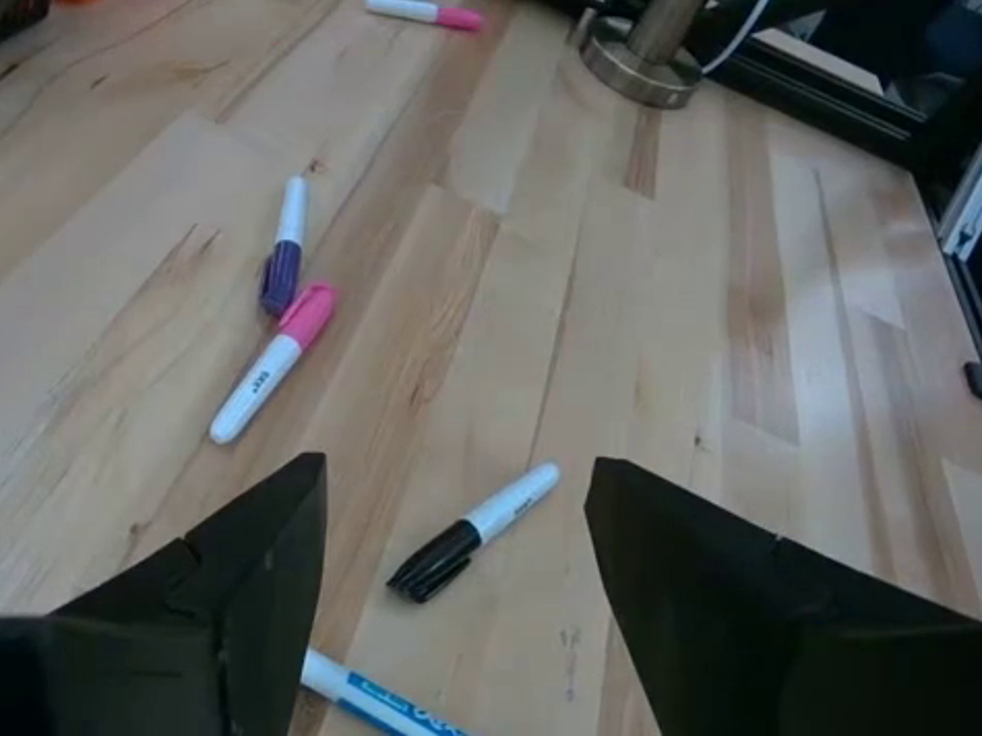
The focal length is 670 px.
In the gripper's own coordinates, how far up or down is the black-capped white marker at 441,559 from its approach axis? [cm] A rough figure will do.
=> down by 8
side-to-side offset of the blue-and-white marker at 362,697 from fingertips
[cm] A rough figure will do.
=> left by 2
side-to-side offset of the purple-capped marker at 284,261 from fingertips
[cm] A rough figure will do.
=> left by 6
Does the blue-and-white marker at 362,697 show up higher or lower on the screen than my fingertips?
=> lower
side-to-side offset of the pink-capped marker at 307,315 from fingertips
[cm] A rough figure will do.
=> left by 5
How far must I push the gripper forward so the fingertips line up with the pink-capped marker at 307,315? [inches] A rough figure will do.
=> 7
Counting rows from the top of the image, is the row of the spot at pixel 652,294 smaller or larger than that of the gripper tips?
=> smaller
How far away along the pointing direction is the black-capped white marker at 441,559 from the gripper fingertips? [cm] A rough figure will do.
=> 10
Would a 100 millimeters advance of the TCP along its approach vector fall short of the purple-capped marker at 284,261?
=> yes
